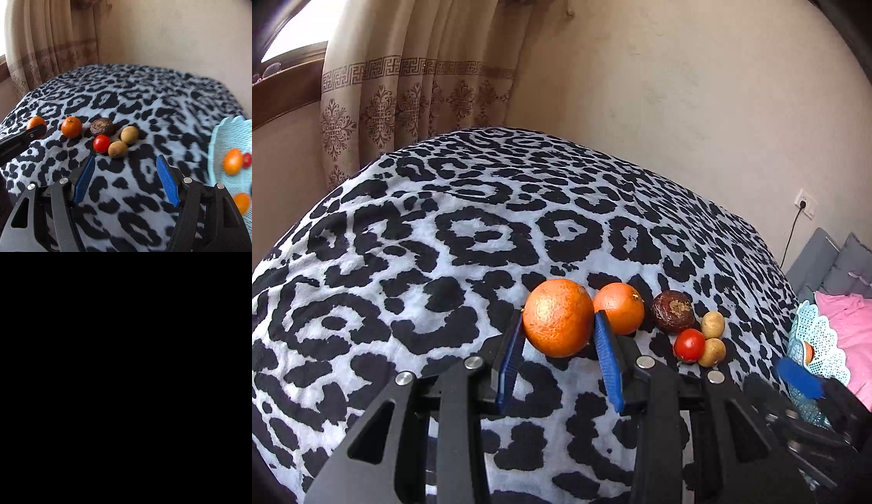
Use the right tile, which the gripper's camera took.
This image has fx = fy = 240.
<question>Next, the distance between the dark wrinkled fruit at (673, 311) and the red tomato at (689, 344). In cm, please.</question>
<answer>3.2</answer>
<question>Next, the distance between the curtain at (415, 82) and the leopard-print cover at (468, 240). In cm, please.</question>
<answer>52.8</answer>
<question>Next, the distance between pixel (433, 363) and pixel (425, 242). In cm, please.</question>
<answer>10.6</answer>
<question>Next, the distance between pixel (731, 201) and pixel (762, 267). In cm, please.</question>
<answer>70.8</answer>
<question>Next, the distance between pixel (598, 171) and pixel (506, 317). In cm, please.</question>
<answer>31.1</answer>
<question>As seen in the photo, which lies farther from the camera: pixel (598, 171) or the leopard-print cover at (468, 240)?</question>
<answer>pixel (598, 171)</answer>
